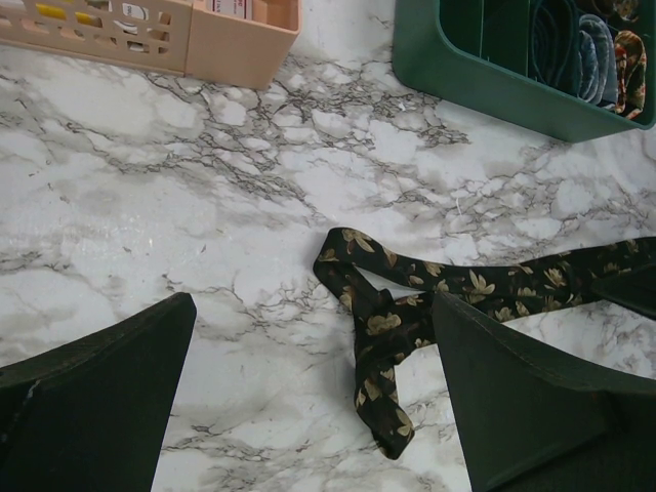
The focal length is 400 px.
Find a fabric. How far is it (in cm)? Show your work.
Location: (629, 48)
Edge pixels: (630, 31), (631, 118)
Apparent span = √((631 - 630)² + (118 - 31)²) = 87 px
Real span ≈ 10.0 cm
Distance from the camera = focal length · real span / apparent span = 400 · 10.0 / 87 = 46.0 cm
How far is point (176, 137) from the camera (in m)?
0.320
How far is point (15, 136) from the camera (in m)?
0.277
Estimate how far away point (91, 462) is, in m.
0.086
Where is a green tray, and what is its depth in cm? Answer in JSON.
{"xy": [441, 40], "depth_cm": 32.8}
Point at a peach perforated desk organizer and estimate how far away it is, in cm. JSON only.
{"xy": [174, 36], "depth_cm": 27.3}
